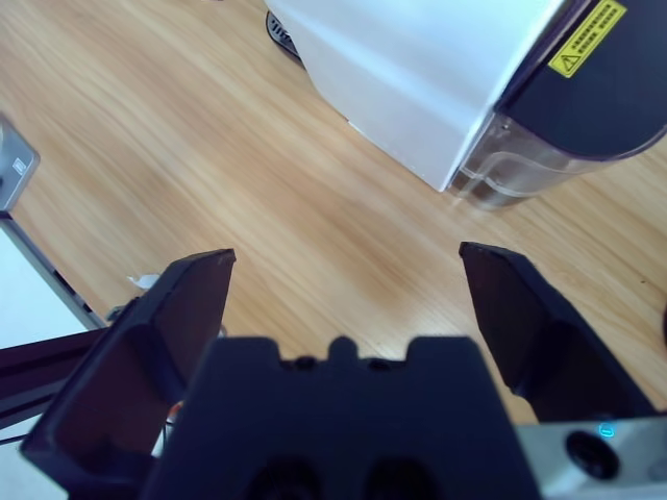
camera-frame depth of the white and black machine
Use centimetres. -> 15.1
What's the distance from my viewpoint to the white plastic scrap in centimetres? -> 37.6
